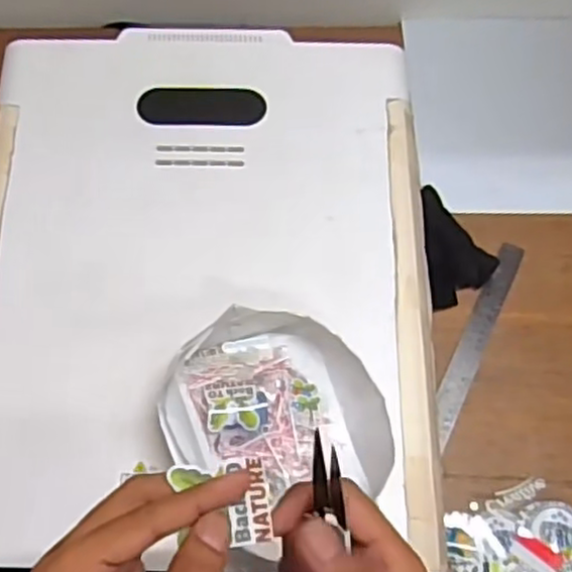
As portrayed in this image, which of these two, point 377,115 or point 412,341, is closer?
point 412,341

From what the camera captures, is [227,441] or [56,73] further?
[56,73]

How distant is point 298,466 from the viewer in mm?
547

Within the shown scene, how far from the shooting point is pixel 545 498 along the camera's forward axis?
2.400 feet

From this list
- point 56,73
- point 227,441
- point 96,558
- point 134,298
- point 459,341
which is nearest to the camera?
point 96,558

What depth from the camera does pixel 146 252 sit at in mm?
620

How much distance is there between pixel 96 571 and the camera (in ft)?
0.915

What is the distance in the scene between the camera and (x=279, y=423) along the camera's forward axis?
554 mm

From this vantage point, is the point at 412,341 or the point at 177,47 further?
the point at 177,47

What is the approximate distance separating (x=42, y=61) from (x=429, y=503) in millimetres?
543

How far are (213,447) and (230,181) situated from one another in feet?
0.819

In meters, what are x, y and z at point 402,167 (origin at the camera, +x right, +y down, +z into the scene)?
(0.105, -0.108, 0.671)

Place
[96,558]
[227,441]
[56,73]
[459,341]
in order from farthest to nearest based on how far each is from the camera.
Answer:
[459,341] → [56,73] → [227,441] → [96,558]

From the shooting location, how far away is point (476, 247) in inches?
31.82

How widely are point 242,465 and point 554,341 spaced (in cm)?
57.4

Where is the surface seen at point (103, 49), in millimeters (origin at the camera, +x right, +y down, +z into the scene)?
(-183, -235, 699)

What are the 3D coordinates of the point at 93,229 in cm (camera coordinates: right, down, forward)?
(-17.4, -5.1, 62.4)

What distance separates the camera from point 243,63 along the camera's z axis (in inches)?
27.81

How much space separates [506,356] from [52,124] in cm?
53.1

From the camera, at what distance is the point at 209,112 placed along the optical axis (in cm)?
68.2

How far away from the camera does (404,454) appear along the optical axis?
0.565 metres

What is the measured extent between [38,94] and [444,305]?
486mm

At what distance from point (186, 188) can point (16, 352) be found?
0.213 metres
